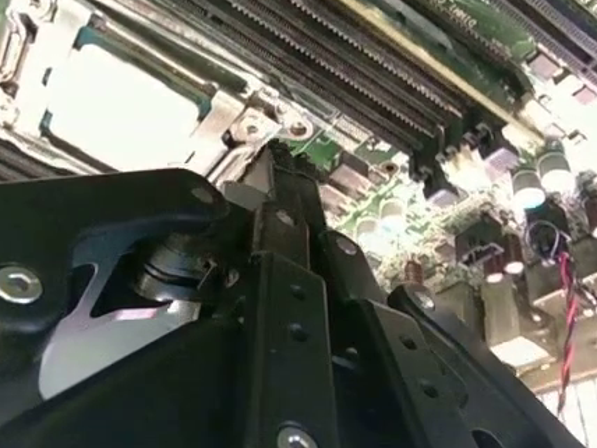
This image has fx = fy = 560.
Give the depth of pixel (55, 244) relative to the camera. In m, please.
0.077
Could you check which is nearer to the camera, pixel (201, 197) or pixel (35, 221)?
pixel (35, 221)
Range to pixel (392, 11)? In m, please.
0.136
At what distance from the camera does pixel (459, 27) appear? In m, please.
0.139
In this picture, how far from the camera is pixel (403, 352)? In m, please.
0.090
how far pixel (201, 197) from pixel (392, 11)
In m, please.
0.067
